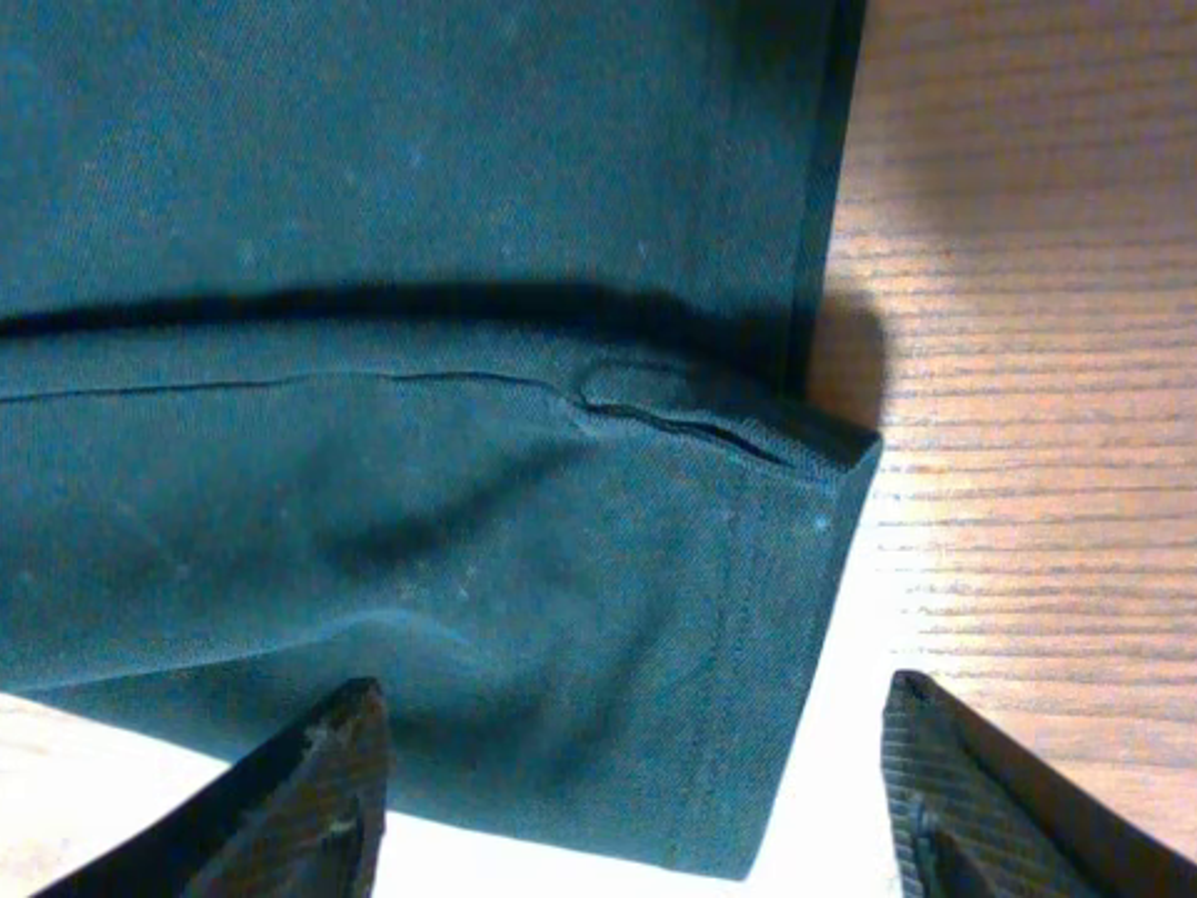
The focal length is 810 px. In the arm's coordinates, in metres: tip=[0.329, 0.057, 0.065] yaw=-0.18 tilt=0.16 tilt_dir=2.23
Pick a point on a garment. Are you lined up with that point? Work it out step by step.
Garment: pixel (327, 278)
Going straight down, the gripper lands at: (675, 499)
Offset right in the image ≈ -0.071 m
Offset up in the image ≈ 0.044 m
Image right, in the arm's axes = (cos(yaw), sin(yaw)) = (cos(-0.18), sin(-0.18)) = (0.984, -0.179)
Image up, in the arm's axes = (-sin(yaw), cos(yaw)) = (0.179, 0.984)
Move = offset right × image right + offset up × image up = -0.071 × (0.984, -0.179) + 0.044 × (0.179, 0.984) = (-0.062, 0.056) m
Goal = tip + move = (0.329, 0.057) + (-0.062, 0.056) = (0.267, 0.113) m
Length of the move = √((-0.062)² + 0.056²) = 0.084 m
Lined up (within 0.02 m)? 0.084 ≥ 0.02, so no
